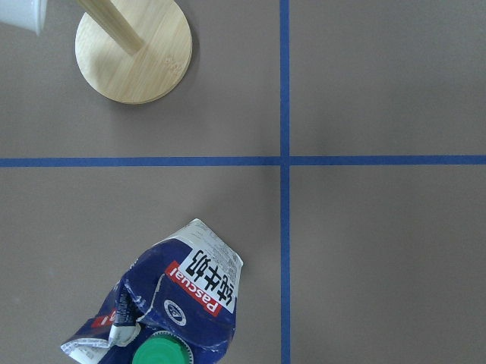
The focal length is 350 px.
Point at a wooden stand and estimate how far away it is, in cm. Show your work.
Position in the image: (134, 53)
Opposite edges: (75, 51), (190, 51)
Size in the image = 190 - 75 = 115 px
Actual size ~ 12.5 cm
Distance = focal length * actual size / size in the image = 350 * 12.5 / 115 = 38.0 cm
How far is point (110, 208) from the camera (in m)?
0.39
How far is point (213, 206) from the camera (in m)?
0.39
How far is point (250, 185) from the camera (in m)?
0.38
